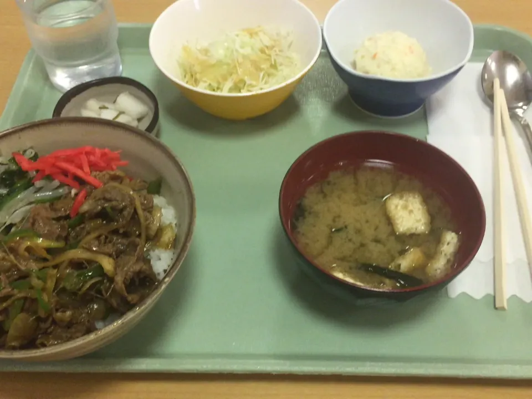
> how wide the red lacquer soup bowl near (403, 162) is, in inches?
5.0
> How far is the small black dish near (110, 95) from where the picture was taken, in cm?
50.0
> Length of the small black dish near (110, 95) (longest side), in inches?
2.7
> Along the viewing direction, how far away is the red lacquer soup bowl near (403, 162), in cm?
45.1
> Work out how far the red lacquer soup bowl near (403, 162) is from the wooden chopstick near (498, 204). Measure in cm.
6.5
